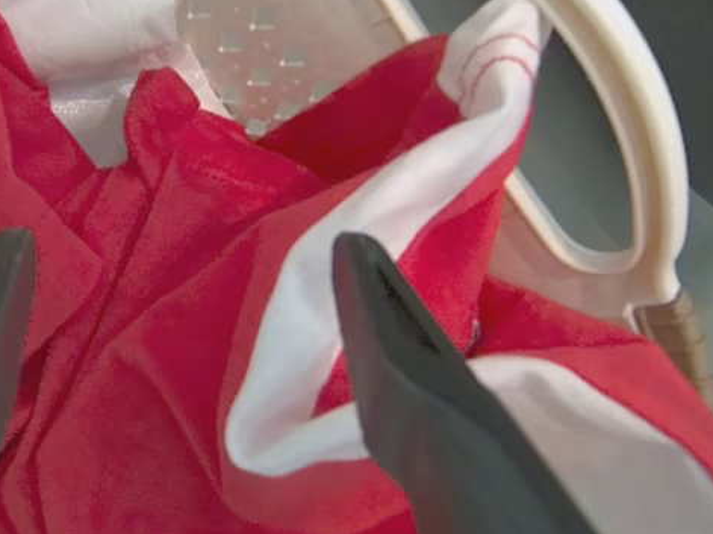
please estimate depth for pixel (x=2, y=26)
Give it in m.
It's roughly 0.149 m from the lens.

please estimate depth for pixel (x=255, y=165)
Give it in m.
It's roughly 0.188 m from the lens.

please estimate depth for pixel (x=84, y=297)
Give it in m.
It's roughly 0.154 m from the lens.

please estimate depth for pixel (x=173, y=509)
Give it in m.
It's roughly 0.155 m from the lens.

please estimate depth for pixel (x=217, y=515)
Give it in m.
It's roughly 0.157 m from the lens.

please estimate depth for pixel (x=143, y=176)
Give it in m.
It's roughly 0.173 m from the lens.

